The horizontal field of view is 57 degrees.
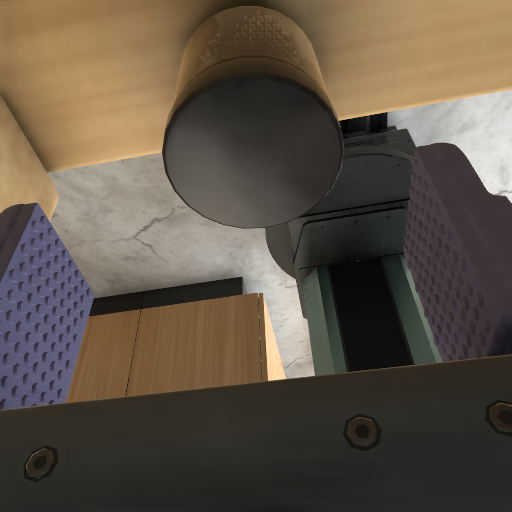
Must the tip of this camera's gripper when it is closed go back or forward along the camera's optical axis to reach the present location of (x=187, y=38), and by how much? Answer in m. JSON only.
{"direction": "forward", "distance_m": 0.052}

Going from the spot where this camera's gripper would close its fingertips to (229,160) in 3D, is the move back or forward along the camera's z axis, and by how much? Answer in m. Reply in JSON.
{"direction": "forward", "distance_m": 0.019}

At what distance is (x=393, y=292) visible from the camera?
3.650ft

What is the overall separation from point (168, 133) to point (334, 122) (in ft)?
0.164

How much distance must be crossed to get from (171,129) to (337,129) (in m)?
0.050

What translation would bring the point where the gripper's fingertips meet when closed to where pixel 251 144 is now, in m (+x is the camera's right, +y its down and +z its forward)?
(0.005, -0.027, 0.015)

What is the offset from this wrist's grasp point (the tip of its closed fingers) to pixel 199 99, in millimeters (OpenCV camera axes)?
(-10, -37, 4)

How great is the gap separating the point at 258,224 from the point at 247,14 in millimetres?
74

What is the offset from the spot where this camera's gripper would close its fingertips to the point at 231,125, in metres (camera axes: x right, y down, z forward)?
(-0.001, -0.032, 0.010)

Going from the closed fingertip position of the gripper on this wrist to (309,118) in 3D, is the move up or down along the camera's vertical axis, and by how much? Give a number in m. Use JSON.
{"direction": "up", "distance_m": 0.033}

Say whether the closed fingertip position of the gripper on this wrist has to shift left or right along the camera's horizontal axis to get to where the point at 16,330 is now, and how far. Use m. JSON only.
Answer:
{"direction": "left", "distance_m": 0.047}

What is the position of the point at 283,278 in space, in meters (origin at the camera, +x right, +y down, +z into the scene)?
(0.095, 0.077, 1.625)

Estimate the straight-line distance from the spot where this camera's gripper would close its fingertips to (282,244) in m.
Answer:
1.050

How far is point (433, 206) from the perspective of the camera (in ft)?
0.337

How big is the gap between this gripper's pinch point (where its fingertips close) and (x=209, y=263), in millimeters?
1439

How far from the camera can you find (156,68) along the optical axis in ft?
0.626

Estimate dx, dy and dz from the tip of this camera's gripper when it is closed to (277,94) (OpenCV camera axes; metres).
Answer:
(0.012, -0.039, 0.004)

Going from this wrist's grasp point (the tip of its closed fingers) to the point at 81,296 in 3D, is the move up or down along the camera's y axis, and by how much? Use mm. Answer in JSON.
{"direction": "down", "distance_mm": 19}

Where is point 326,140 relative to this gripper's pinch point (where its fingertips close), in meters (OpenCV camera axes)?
(0.028, -0.028, 0.015)

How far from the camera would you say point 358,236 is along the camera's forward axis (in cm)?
114.5
